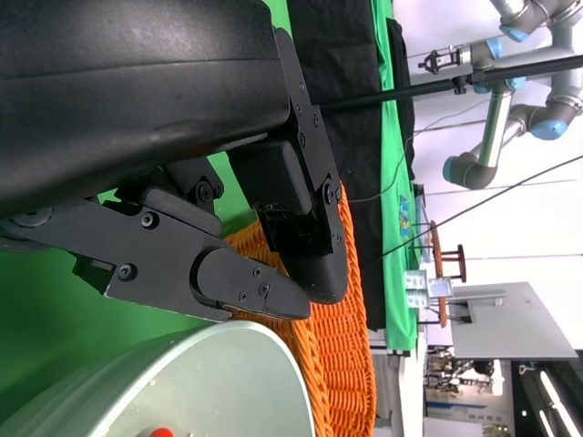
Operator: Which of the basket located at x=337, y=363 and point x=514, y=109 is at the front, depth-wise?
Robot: The basket located at x=337, y=363
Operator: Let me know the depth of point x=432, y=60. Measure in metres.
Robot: 1.309 m
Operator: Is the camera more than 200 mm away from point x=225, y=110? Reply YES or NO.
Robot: NO
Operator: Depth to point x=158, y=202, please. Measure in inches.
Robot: 3.5 in
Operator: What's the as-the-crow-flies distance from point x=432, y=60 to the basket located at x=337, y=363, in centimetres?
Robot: 124.8 cm
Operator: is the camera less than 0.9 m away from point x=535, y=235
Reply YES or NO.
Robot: NO
